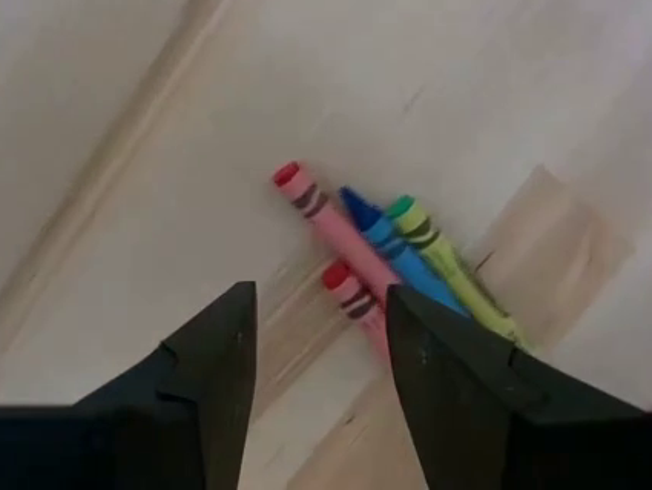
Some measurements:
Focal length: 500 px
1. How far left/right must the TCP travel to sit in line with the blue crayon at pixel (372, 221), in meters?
Right: 0.015 m
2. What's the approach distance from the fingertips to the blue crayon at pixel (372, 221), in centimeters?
2.8 cm
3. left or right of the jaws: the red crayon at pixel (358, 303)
Right
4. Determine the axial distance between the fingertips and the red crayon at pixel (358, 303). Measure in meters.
0.024 m
